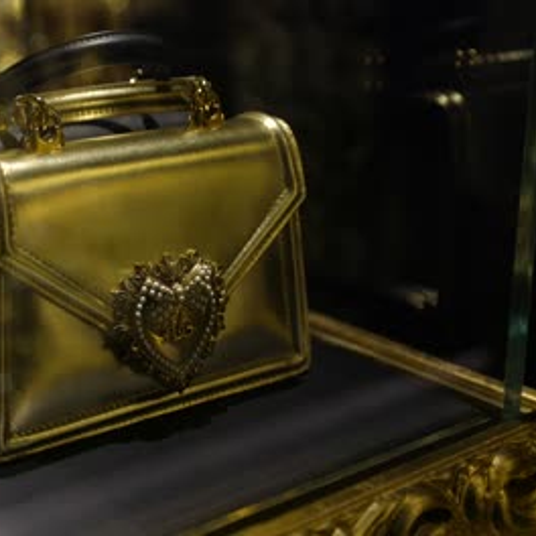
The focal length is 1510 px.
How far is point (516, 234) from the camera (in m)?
0.889
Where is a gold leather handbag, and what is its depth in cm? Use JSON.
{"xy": [128, 260], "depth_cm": 81.4}
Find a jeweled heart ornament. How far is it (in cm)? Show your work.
Location: (169, 317)
Opposite edges: (149, 374), (193, 250)
Apparent span = √((193 − 149)² + (374 − 250)²) = 132 px
True span ≈ 7.2 cm
Distance from the camera = focal length × true span ÷ apparent span = 1510 × 7.2 ÷ 132 = 82.4 cm
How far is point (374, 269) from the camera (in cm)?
96.7
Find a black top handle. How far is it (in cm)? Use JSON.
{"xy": [84, 59], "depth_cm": 82.1}
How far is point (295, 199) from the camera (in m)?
0.872
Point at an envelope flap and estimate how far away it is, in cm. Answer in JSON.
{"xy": [137, 204], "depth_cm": 81.4}
